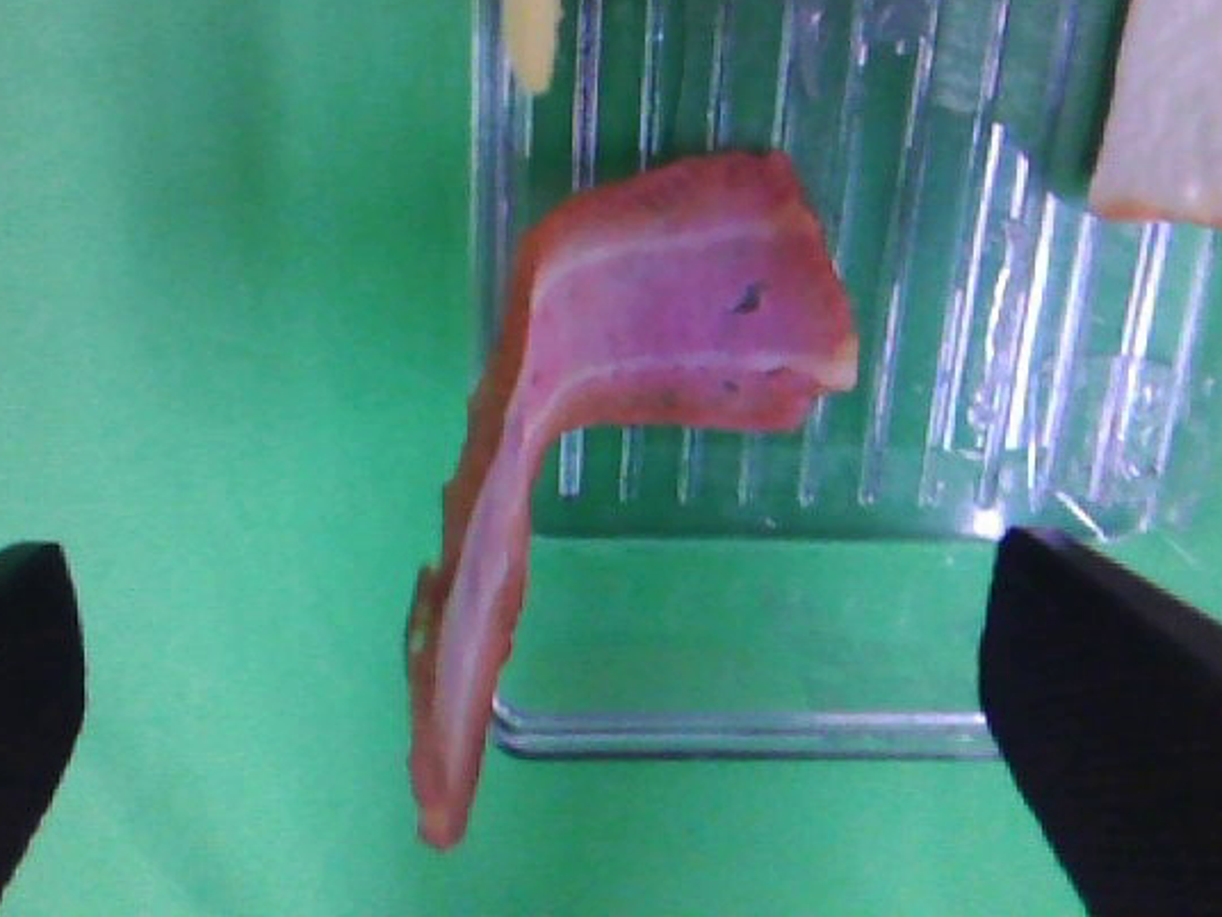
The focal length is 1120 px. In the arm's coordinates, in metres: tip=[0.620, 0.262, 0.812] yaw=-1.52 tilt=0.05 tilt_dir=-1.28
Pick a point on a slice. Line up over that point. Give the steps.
Slice: pixel (675, 295)
Where the gripper would land: (502, 339)
Offset right in the image ≈ 0.030 m
Offset up in the image ≈ 0.010 m
Image right, in the arm's axes = (cos(yaw), sin(yaw)) = (cos(-1.52), sin(-1.52)) = (0.051, -0.999)
Image up, in the arm's axes = (-sin(yaw), cos(yaw)) = (0.999, 0.051)
Move = offset right × image right + offset up × image up = 0.030 × (0.051, -0.999) + 0.010 × (0.999, 0.051) = (0.012, -0.029) m
New position = tip + move = (0.620, 0.262) + (0.012, -0.029) = (0.632, 0.233) m
Distance to move = √(0.012² + (-0.029)²) = 0.031 m
Lined up before the move (within 0.02 m)? 0.031 ≥ 0.02, so no
